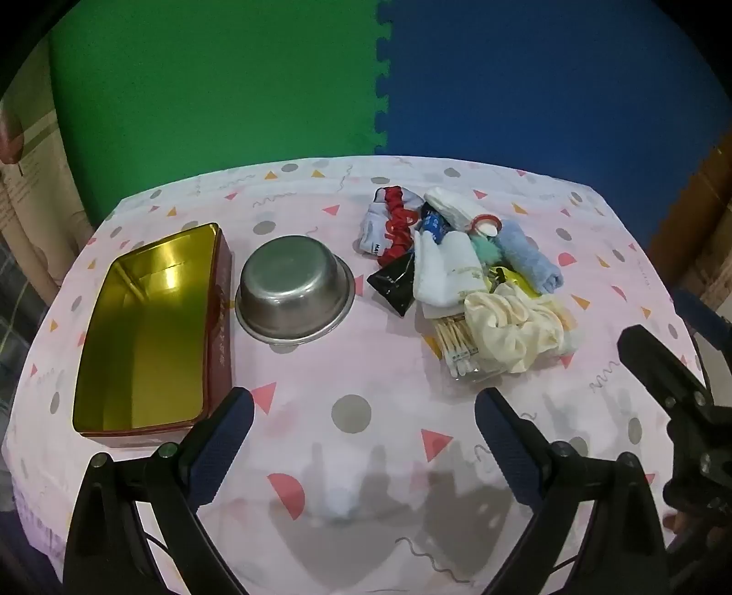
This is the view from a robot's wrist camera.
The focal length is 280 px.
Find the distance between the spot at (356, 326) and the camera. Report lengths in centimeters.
It's 26.9 cm away.

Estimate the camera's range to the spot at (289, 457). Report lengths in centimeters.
Approximately 19.4 cm.

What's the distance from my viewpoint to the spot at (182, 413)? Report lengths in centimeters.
Roughly 21.0 cm.

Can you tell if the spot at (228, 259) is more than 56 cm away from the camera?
no

